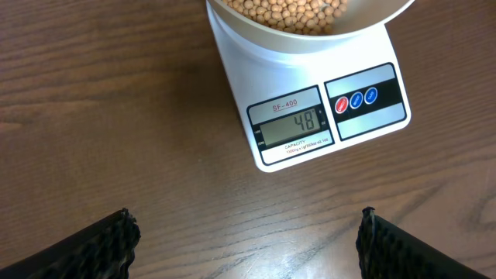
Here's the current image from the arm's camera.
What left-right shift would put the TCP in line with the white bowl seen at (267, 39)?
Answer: right by 12 mm
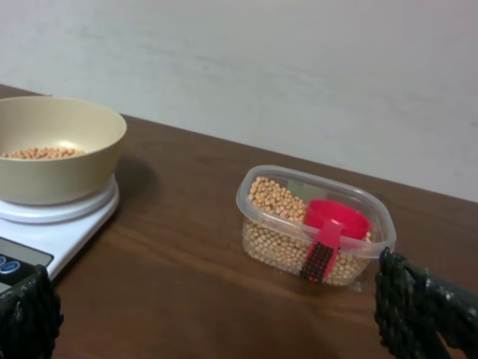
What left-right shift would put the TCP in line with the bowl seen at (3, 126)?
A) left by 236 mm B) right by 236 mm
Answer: A
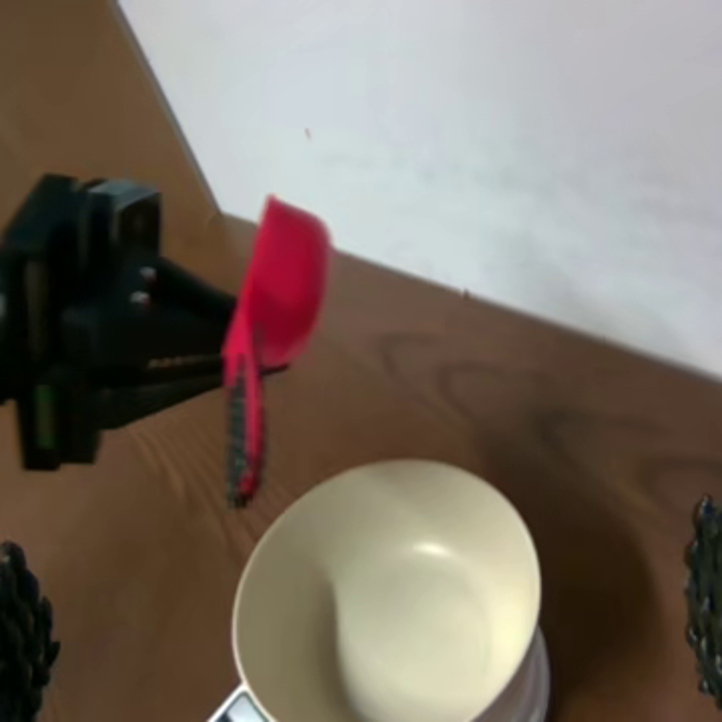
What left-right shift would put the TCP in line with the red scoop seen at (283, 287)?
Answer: left by 20 mm
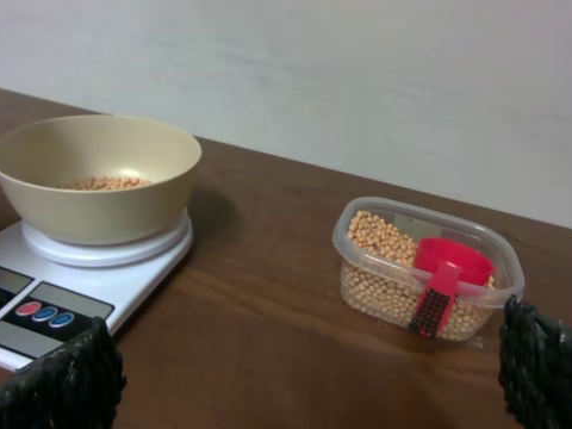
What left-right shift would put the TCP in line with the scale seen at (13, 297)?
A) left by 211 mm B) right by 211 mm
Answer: A
